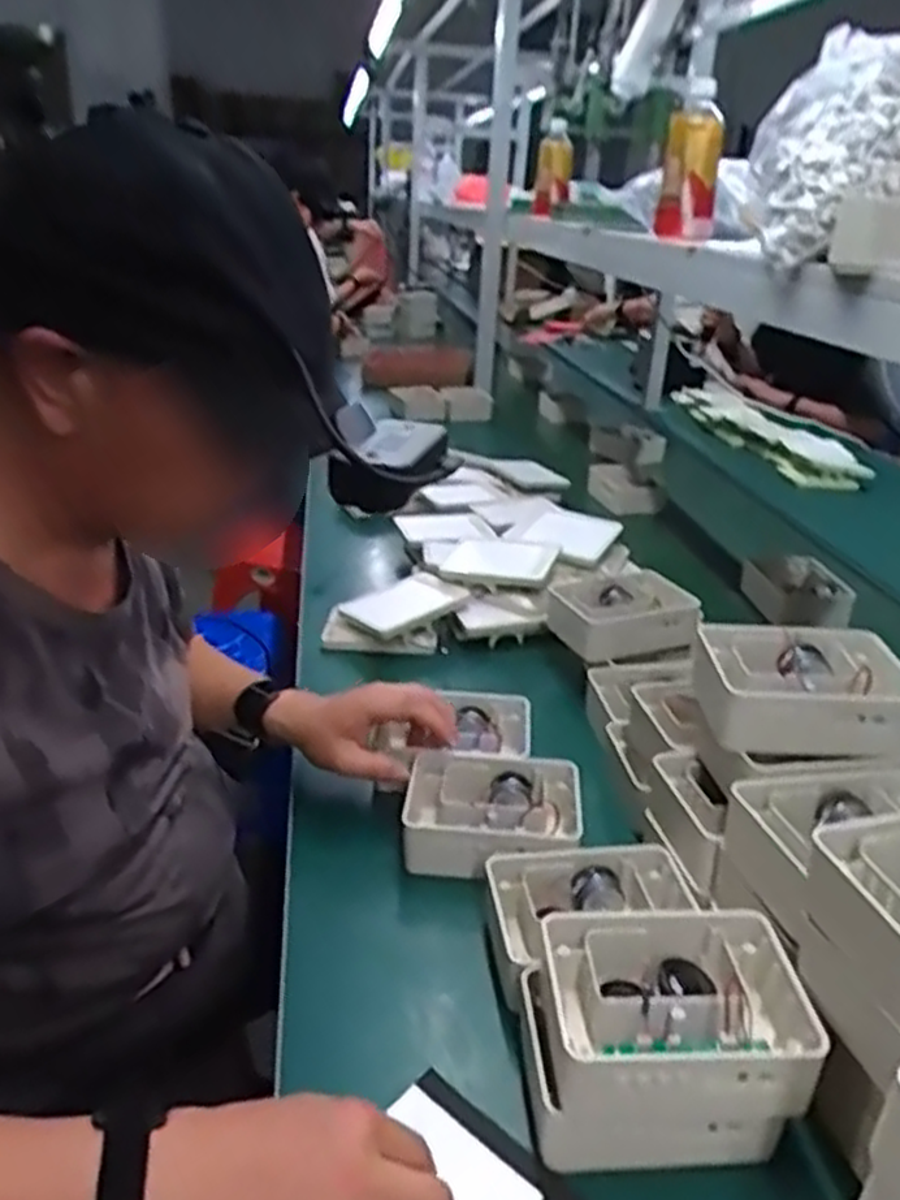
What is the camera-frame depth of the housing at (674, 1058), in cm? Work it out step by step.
Edge pixels: (521, 1040), (828, 1040)
Physical size across the line of sight ≈ 18.3 cm
Size in the image = 828 − 521 = 307 px
Focal length ≈ 900 px
Distance = focal length × physical size / size in the image = 900 × 18.3 / 307 = 53.6 cm
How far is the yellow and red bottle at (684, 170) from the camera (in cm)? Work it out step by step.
Edge pixels: (704, 78), (680, 241)
Physical size across the line of sight ≈ 20.8 cm
Size in the image = √((704 − 680)² + (241 − 78)²) = 165 px
Distance = focal length × physical size / size in the image = 900 × 20.8 / 165 = 113.5 cm
